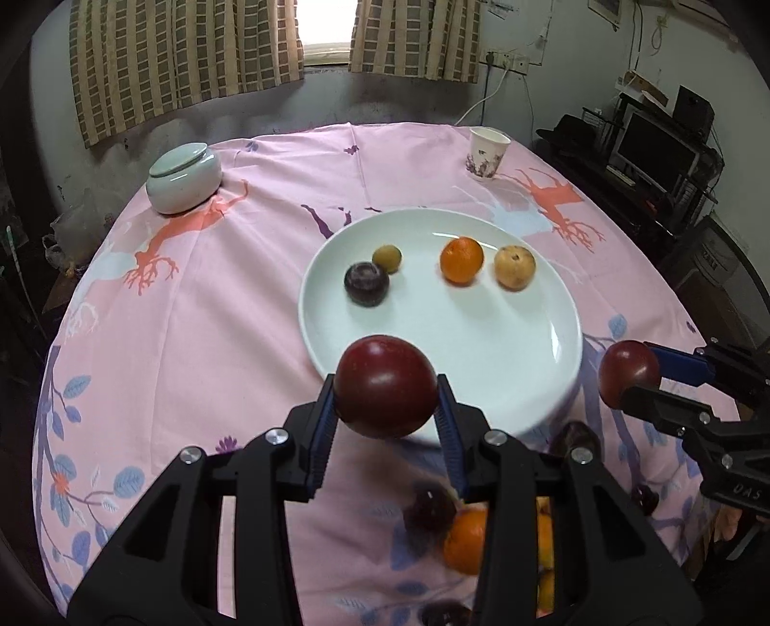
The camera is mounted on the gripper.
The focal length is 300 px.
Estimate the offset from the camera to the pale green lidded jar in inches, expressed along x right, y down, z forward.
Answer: -11.8, -7.5, 13.4
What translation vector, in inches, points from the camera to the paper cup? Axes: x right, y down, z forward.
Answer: 6.6, -9.7, 16.3
